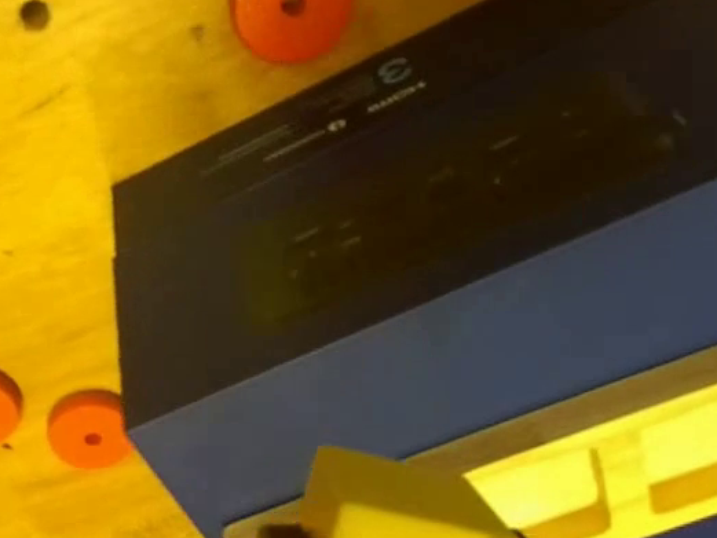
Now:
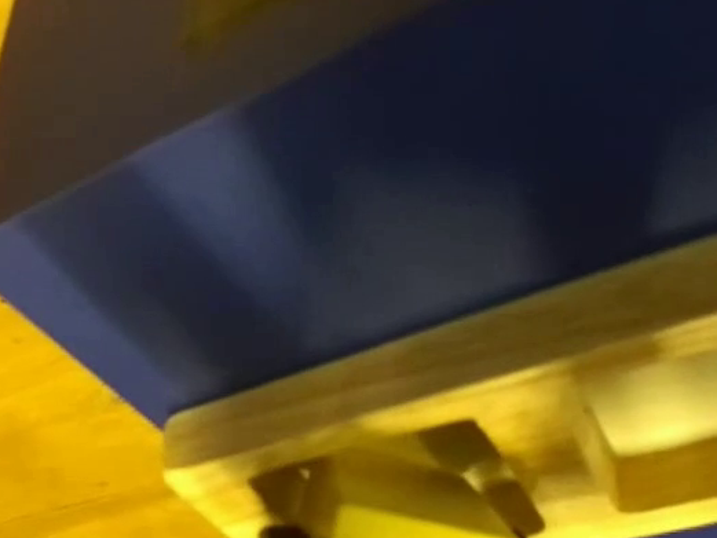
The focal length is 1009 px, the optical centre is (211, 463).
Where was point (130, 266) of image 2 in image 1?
[222, 440]
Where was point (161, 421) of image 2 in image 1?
[216, 532]
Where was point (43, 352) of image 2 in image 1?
[12, 530]
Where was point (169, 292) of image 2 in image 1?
[240, 455]
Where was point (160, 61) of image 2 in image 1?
[240, 336]
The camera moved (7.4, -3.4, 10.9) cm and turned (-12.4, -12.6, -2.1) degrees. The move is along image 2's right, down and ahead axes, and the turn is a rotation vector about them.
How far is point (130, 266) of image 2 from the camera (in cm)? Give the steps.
Match in image 1: (222, 440)
Lens distortion: small
With the camera's turn undone = (222, 440) rotated by (12.4, 12.6, 2.1) degrees = (458, 217)
Parallax in x = 458 - 130 = 328 px
Pixels from centre = 458 - 211 = 247 px
Depth = (focal length * move right - pixels from centre * move ahead) / parallax = (1009 * 7.4 - 247 * 10.9) / 328 = (7466.6 - 2692.3) / 328 = 4774.3 / 328 = 14.6 cm
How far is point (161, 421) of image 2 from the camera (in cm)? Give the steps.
Match in image 1: (216, 532)
Lens distortion: small
With the camera's turn undone = (216, 532) rotated by (12.4, 12.6, 2.1) degrees = (445, 315)
Parallax in x = 445 - 161 = 284 px
Pixels from centre = 445 - 211 = 234 px
Depth = (focal length * move right - pixels from centre * move ahead) / parallax = (1009 * 7.4 - 234 * 10.9) / 284 = (7466.6 - 2550.6) / 284 = 4916 / 284 = 17.3 cm
